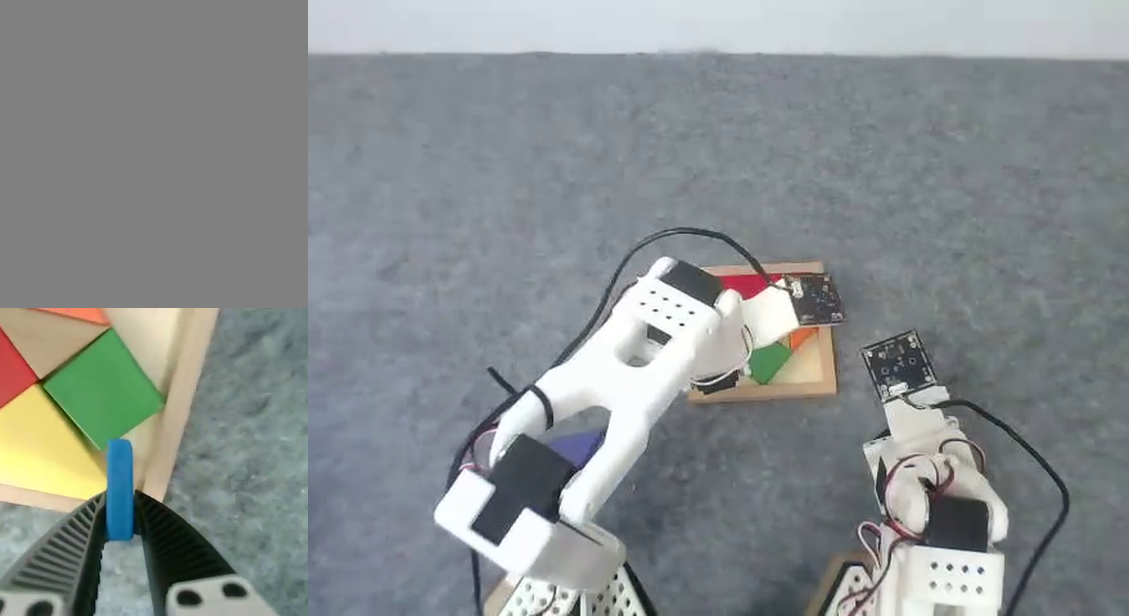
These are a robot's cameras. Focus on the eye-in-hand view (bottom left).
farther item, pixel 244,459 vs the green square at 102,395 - Pixel 244,459.
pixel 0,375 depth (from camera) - 117 mm.
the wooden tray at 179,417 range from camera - 126 mm.
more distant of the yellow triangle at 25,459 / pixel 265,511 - Pixel 265,511.
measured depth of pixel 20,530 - 158 mm.
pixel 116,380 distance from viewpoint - 118 mm.
